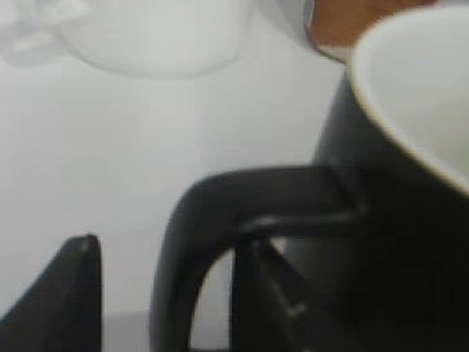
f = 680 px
Q1. What move in the gripper's own frame would carry the fingertips to the black cup at x=454, y=210 in millimeters?
A1. 41 mm right, 27 mm up and 13 mm back to get there.

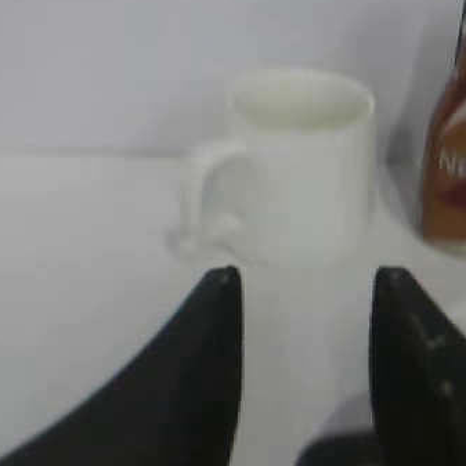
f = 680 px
Q2. What move in the gripper's own frame would carry the fingertips to the black cup at x=338, y=463 in millimeters?
A2. 10 mm right, 78 mm down and 46 mm forward to get there.

